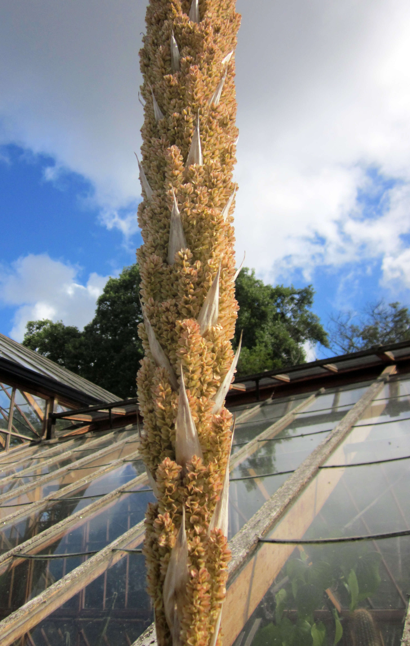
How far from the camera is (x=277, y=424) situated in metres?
5.36

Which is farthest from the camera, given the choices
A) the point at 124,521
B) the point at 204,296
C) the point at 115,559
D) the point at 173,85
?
the point at 124,521

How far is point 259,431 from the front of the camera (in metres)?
5.29

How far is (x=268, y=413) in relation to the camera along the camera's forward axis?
20.6ft

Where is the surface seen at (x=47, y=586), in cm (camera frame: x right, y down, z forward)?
(-111, 186, 282)

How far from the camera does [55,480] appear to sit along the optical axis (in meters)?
5.59

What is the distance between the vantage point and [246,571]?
7.10ft

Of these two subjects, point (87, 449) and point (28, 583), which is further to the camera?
point (87, 449)

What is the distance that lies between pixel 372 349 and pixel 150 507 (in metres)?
5.41

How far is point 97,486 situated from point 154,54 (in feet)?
14.4

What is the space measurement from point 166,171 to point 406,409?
13.5 feet

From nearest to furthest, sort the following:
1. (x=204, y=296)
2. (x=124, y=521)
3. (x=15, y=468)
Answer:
1. (x=204, y=296)
2. (x=124, y=521)
3. (x=15, y=468)

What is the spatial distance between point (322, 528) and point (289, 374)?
5019 mm

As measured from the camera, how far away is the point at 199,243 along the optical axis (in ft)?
6.31

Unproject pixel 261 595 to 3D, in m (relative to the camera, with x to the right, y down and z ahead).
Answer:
(0.29, 1.39, 2.04)

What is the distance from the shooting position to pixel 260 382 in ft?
25.4

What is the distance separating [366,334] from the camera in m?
25.4

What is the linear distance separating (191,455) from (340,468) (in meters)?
2.29

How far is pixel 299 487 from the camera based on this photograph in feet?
10.1

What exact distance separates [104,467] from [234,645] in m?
4.01

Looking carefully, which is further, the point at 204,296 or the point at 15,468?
the point at 15,468

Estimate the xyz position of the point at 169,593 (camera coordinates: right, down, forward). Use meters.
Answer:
(-0.12, 0.96, 1.41)

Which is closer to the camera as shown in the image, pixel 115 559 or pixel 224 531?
pixel 224 531
